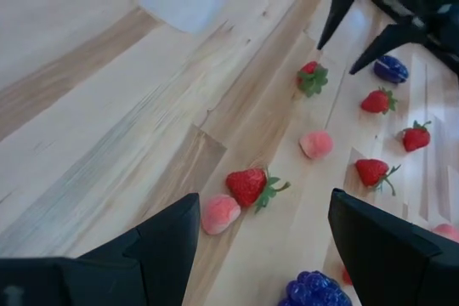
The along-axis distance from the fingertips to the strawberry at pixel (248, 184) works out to 0.109 metres.
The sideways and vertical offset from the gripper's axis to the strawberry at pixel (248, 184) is 0.001 metres left and 0.045 metres down.
